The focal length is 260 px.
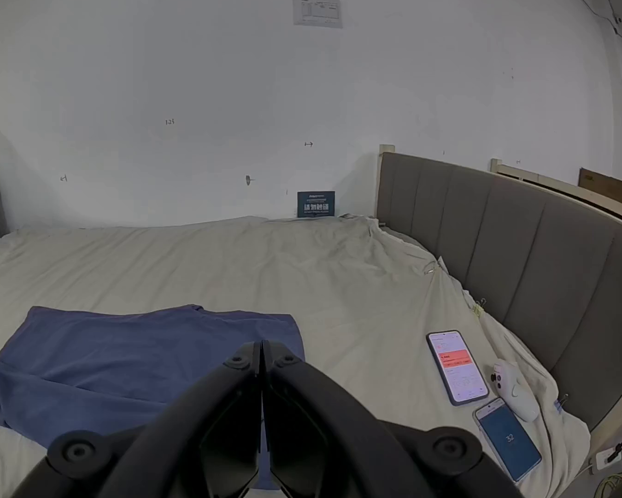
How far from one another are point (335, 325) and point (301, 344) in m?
0.090

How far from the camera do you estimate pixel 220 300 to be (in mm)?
568

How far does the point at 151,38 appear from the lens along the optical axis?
73.3cm

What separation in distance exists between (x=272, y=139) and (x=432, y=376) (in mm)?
1021

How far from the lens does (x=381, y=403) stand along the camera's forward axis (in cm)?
35.8

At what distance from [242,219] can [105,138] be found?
2.518 ft

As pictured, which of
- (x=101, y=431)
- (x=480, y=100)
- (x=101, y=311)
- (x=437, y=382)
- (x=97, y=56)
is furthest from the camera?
(x=480, y=100)

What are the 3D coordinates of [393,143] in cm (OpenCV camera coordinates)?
(41.3, -49.5, 116.4)

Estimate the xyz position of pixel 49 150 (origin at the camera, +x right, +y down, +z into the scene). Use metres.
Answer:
(-1.299, -0.486, 0.785)

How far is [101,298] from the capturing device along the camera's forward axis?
19.72 inches

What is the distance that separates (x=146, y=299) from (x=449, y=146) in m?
1.493

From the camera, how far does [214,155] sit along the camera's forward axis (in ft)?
3.352

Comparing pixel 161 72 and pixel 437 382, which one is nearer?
pixel 437 382

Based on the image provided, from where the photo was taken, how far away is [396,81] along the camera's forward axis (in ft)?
3.422

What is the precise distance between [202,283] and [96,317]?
281mm

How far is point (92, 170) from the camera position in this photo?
2.959 ft

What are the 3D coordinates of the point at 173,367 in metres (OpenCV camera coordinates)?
(-0.227, 0.210, 0.378)

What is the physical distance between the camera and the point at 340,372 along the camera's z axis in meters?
0.412

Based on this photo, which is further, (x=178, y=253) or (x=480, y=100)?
(x=480, y=100)

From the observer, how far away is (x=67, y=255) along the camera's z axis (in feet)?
2.175

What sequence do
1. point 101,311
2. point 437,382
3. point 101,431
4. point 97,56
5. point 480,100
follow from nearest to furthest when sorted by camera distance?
point 101,431 → point 437,382 → point 101,311 → point 97,56 → point 480,100

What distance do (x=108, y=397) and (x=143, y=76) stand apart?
1.187m

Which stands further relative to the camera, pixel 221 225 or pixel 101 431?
pixel 221 225
